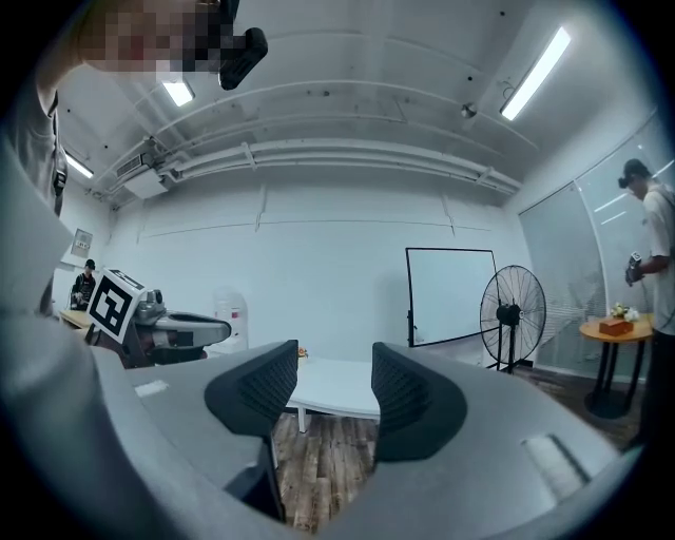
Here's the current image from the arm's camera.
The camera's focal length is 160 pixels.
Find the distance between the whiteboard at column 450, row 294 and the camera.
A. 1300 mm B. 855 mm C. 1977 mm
A
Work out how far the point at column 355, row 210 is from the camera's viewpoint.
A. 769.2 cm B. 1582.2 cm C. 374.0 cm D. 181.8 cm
D
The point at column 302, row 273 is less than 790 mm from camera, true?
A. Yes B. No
B
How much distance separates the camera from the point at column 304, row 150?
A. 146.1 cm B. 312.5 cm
A
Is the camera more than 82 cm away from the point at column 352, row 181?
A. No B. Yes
B
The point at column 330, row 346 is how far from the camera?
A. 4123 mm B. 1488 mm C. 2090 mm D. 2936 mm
B
